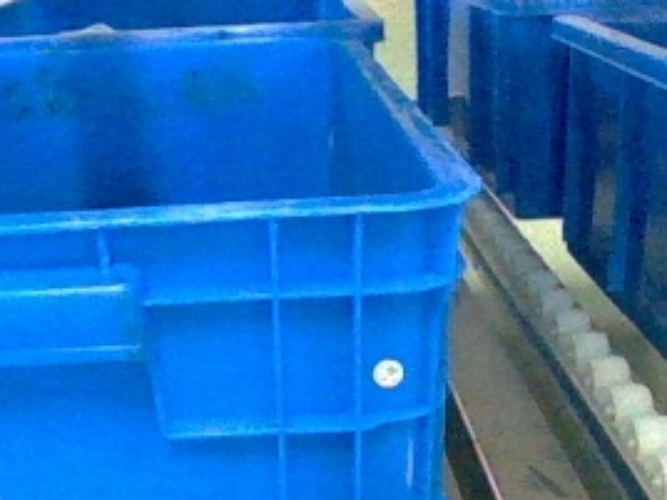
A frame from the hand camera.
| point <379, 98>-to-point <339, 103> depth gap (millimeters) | 190 |
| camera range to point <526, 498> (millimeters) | 422 |
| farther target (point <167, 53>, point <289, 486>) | point <167, 53> |
